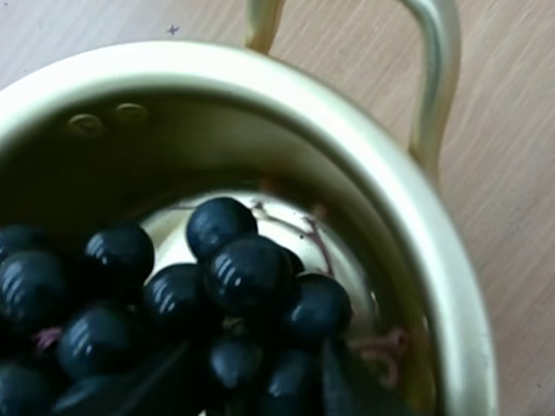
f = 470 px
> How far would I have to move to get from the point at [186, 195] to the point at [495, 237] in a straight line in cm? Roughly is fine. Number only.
11
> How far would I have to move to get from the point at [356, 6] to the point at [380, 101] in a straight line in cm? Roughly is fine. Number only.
4
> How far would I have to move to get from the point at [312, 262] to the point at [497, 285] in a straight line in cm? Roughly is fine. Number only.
6
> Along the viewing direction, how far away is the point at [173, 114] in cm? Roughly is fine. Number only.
13
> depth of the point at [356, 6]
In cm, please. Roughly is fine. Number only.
19
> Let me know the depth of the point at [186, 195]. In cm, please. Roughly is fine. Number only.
18
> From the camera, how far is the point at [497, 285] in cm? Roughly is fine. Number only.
15
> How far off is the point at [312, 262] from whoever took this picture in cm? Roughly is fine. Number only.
17
